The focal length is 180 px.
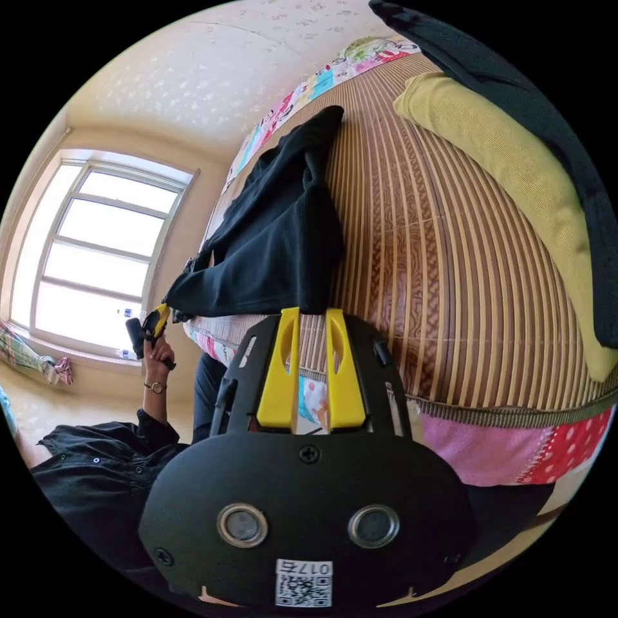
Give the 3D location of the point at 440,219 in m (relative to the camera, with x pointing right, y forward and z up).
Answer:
(0.114, 0.117, 0.082)

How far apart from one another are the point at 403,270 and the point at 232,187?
1.085 m

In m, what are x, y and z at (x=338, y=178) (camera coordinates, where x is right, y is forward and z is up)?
(0.047, 0.229, 0.211)

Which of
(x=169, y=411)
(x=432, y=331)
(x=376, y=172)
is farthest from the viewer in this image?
(x=169, y=411)

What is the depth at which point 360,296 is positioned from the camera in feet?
0.568

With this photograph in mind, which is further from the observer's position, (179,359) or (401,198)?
(179,359)

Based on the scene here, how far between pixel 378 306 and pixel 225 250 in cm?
50.0

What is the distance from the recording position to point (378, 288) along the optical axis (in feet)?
0.519

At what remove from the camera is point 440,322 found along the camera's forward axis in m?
0.110

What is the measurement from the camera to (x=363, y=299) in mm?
170

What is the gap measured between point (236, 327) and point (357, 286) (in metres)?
0.270

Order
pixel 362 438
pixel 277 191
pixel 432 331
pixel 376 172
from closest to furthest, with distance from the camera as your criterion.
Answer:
pixel 362 438 → pixel 432 331 → pixel 376 172 → pixel 277 191

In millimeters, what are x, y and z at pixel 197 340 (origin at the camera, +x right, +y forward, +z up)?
(-457, 664, -101)

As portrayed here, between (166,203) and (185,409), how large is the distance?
81.49 inches

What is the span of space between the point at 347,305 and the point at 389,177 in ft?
0.534

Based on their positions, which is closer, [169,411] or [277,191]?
[277,191]

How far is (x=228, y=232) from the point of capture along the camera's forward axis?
1.438 ft

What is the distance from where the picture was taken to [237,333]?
34.5cm

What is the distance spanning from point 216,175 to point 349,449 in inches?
87.29

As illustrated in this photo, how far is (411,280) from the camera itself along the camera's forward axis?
0.134m

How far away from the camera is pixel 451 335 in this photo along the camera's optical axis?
102 millimetres

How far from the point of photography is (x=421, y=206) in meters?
0.132
